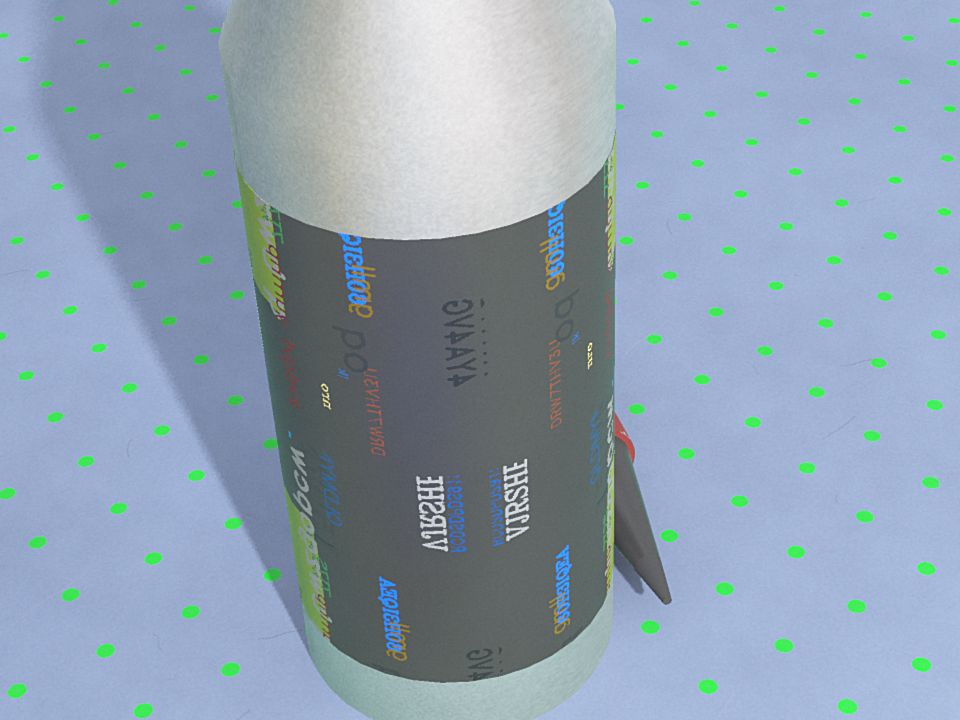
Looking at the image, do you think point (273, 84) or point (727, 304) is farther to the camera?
point (727, 304)

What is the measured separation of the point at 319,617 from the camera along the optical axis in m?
0.33

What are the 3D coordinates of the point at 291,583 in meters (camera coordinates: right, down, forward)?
(-0.039, 0.046, 0.369)

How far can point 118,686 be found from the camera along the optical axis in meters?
0.35

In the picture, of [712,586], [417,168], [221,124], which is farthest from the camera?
[221,124]

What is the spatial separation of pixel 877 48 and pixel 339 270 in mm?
305

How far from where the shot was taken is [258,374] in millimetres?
423

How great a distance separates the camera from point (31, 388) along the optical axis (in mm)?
422

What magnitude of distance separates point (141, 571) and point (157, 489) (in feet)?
0.08

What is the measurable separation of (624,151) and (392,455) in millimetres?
219

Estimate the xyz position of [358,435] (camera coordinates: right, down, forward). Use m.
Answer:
(-0.020, 0.012, 0.293)

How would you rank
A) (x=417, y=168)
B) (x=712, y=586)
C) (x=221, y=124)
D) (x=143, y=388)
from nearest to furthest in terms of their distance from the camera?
(x=417, y=168) → (x=712, y=586) → (x=143, y=388) → (x=221, y=124)

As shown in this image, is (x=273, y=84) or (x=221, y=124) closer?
(x=273, y=84)

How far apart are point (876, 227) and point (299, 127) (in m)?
0.24

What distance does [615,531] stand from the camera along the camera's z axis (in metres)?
0.36

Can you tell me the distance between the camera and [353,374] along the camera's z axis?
28.4 cm

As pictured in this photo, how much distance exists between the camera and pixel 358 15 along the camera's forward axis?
0.823 feet

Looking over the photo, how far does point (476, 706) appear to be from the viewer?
33.1cm

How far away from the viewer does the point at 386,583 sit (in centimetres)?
31.3

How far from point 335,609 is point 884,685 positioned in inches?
4.15

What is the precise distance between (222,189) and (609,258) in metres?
0.21

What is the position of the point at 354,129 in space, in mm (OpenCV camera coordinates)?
(-18, -33, 255)
